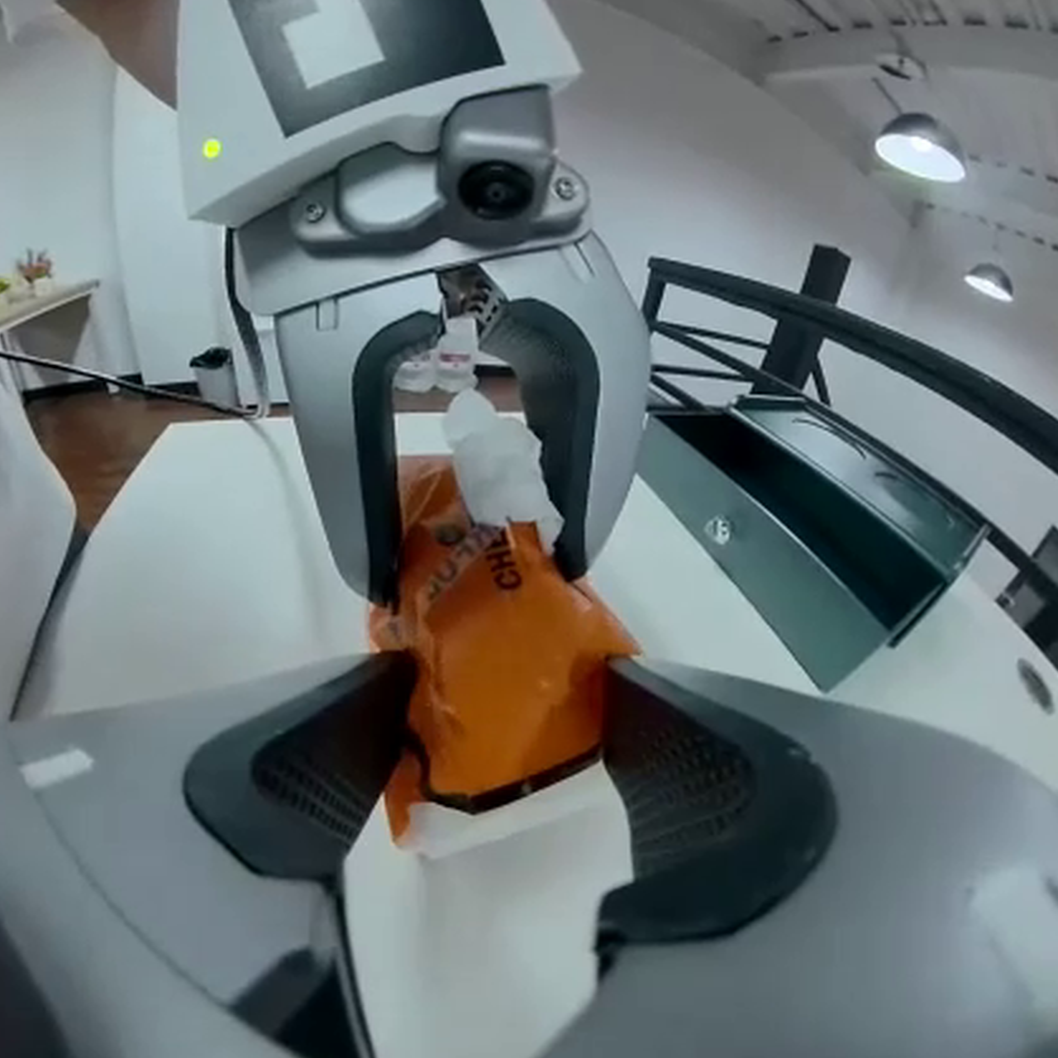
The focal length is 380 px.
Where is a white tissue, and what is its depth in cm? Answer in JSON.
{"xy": [494, 461], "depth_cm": 12.1}
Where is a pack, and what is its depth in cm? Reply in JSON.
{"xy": [494, 682], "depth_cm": 9.4}
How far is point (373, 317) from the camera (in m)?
0.10
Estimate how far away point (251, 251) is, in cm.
8.9
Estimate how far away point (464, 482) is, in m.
0.12
